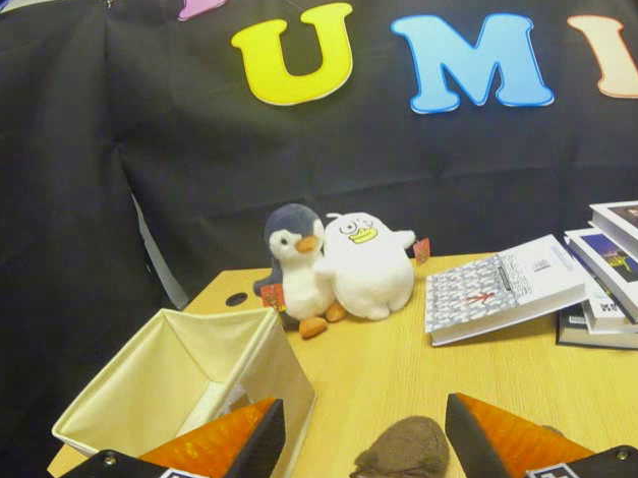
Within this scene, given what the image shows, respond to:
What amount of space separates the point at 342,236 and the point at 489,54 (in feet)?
2.00

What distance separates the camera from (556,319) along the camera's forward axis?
15.18 inches

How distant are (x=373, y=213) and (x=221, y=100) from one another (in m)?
0.55

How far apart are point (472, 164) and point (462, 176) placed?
43mm

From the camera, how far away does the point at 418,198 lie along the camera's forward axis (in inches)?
31.20

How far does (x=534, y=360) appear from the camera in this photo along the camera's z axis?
0.34 meters

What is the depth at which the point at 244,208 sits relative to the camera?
93.0cm

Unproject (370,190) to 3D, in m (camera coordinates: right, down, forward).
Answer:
(0.127, -0.140, 0.822)

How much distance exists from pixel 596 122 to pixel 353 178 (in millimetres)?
653

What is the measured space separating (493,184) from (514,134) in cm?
15.4

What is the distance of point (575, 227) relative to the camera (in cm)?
67.8

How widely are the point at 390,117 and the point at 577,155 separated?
47.4 cm

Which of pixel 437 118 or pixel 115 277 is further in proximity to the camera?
pixel 115 277

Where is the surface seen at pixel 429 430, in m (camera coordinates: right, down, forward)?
(0.097, 0.200, 0.244)

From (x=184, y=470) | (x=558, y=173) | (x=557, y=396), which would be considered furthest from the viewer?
(x=558, y=173)

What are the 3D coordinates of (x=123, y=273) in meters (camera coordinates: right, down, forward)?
(-0.618, 0.103, 0.917)

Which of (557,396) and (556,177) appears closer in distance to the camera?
(557,396)

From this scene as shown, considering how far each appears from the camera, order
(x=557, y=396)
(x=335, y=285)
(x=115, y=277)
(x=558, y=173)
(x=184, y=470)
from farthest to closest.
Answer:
(x=115, y=277)
(x=558, y=173)
(x=335, y=285)
(x=557, y=396)
(x=184, y=470)

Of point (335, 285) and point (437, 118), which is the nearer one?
point (335, 285)

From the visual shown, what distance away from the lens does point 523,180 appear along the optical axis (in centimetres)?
68.7

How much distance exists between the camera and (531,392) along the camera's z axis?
297 mm

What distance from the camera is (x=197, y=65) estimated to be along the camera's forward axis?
787 mm

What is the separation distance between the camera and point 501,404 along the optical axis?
0.984 ft
